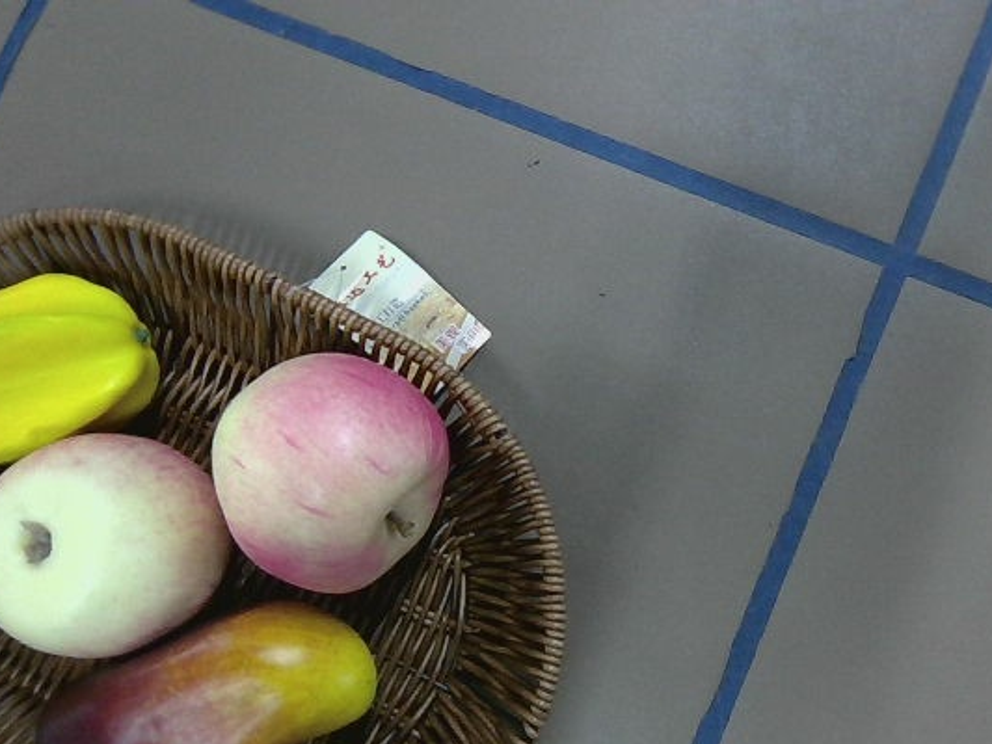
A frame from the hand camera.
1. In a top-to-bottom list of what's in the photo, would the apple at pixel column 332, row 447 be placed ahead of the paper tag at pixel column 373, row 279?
no
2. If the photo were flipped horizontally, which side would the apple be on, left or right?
right
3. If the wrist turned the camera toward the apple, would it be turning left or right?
left
